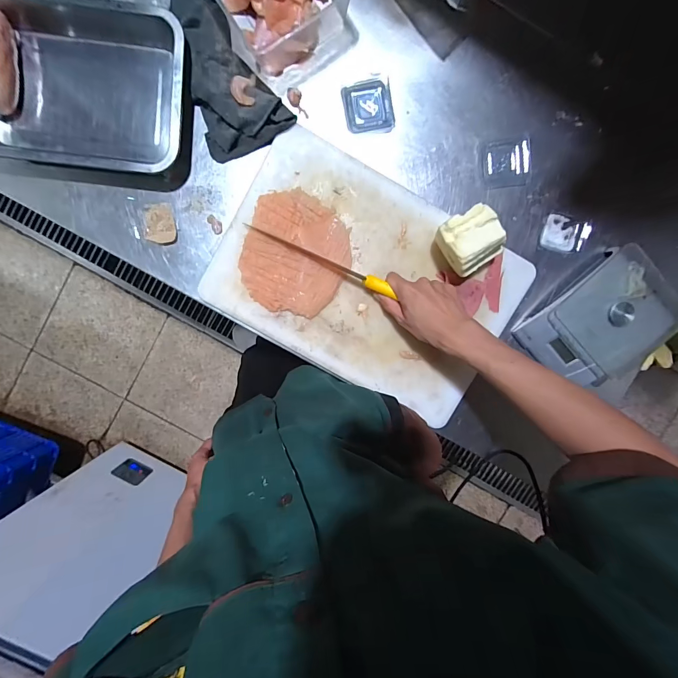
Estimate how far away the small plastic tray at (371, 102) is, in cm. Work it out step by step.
Edges: (363, 80), (372, 131)
True size ≈ 7.7 cm
Size in pixels = √((372 - 363)² + (131 - 80)²) = 52 px
Focal length ≈ 350 px
Depth = focal length × true size / size in pixels = 350 × 7.7 / 52 = 51.8 cm
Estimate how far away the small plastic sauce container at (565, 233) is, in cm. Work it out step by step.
Edges: (542, 228), (586, 241)
True size ≈ 7.1 cm
Size in pixels = √((586 - 542)² + (241 - 228)²) = 46 px
Depth = focal length × true size / size in pixels = 350 × 7.1 / 46 = 54.0 cm
